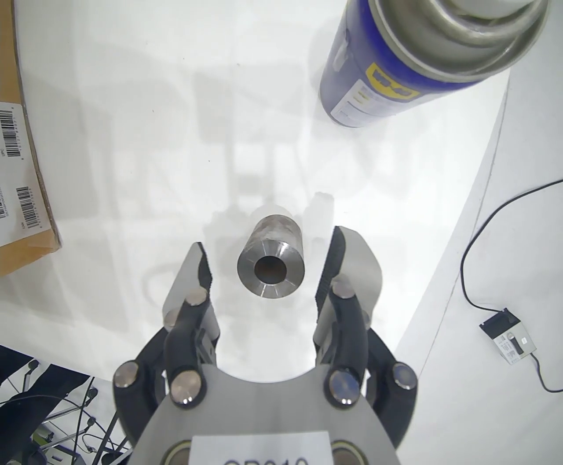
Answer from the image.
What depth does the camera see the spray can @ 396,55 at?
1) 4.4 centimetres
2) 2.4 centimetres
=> 1) 4.4 centimetres
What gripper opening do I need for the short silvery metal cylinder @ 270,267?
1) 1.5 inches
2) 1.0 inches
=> 1) 1.5 inches
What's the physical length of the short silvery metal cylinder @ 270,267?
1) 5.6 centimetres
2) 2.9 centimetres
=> 1) 5.6 centimetres
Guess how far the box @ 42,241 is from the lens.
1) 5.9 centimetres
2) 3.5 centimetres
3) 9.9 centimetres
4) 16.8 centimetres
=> 4) 16.8 centimetres
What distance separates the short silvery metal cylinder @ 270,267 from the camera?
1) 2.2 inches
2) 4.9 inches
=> 2) 4.9 inches
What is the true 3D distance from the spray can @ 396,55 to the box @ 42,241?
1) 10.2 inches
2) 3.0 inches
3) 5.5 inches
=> 1) 10.2 inches
